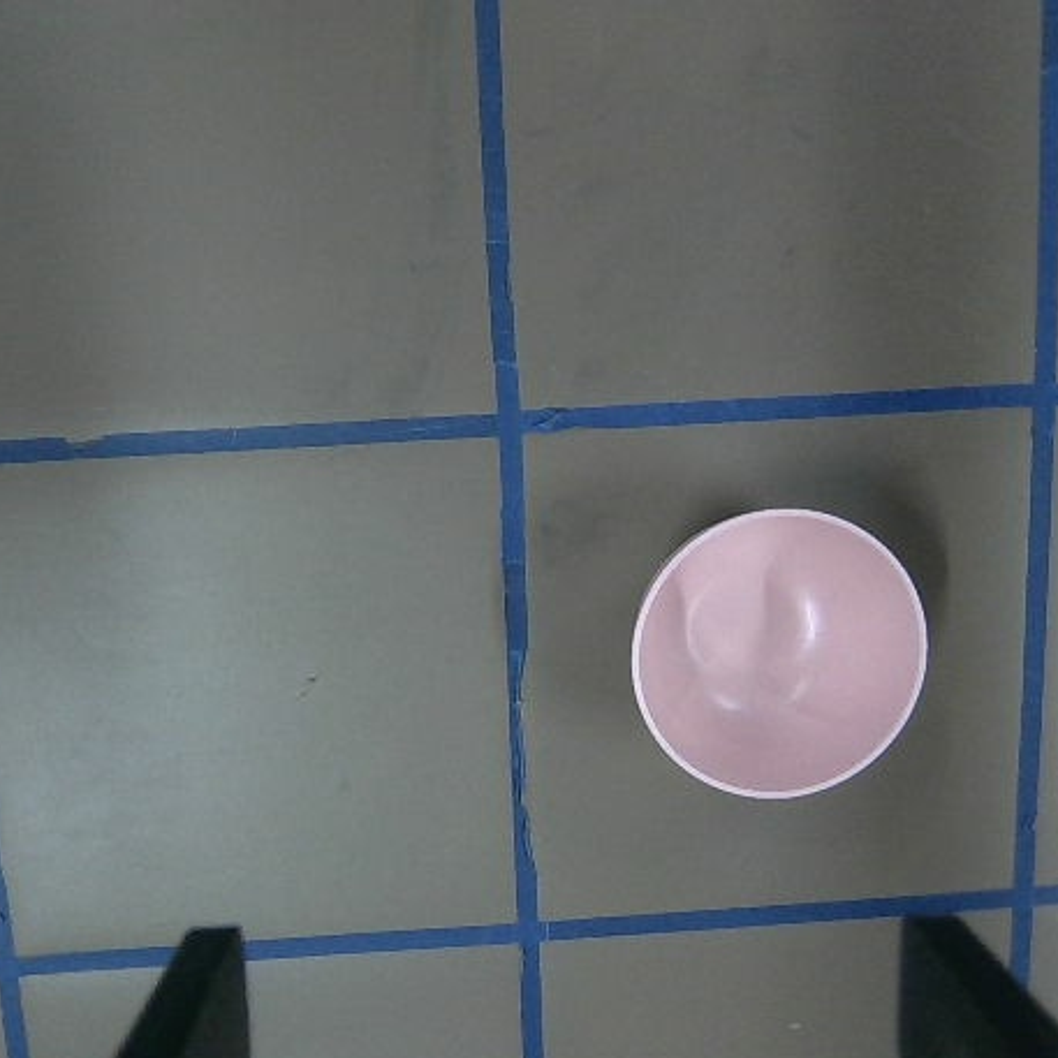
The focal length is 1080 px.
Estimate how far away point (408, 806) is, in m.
0.49
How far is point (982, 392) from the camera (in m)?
0.47
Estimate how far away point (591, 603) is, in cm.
47.5
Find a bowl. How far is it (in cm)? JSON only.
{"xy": [783, 637], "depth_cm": 47.7}
